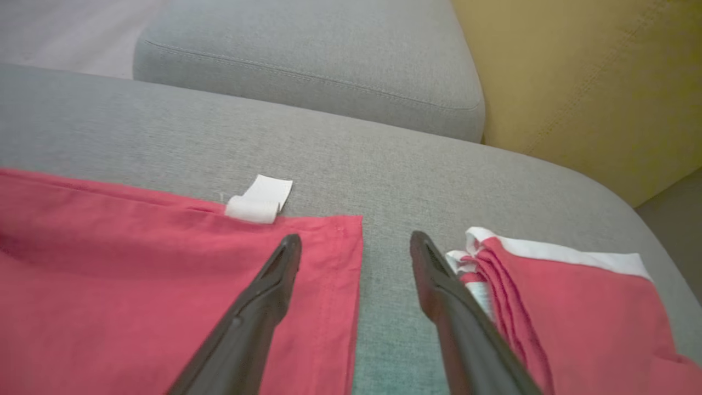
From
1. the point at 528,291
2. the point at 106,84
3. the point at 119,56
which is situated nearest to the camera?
the point at 528,291

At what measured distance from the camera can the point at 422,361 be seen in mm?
139

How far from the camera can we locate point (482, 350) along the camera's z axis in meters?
0.061

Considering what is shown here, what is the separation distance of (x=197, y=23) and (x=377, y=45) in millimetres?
256

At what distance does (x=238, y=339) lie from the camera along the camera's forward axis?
6.4 centimetres

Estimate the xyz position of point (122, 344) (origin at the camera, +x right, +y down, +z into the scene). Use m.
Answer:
(-0.097, 0.053, 0.111)

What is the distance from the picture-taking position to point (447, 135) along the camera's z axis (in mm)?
406

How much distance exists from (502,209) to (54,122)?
1.172 feet

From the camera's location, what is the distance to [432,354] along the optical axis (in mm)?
143

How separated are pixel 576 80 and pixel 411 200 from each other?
1.062ft

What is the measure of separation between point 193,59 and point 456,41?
435 mm

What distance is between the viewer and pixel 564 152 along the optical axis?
391mm

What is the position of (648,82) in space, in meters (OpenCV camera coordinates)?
(0.352, -0.162, 0.297)

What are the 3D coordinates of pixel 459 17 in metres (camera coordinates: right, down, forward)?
(0.282, -0.522, 0.682)

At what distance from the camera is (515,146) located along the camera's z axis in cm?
43.6

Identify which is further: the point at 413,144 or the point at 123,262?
the point at 413,144

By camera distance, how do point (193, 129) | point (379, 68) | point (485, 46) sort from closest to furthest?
point (193, 129) < point (379, 68) < point (485, 46)

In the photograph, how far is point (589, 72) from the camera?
322 millimetres

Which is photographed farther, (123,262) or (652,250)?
(652,250)

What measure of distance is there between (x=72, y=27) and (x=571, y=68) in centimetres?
152.0

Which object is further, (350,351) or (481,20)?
(481,20)

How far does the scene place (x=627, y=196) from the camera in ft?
1.453

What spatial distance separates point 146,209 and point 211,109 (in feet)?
0.438
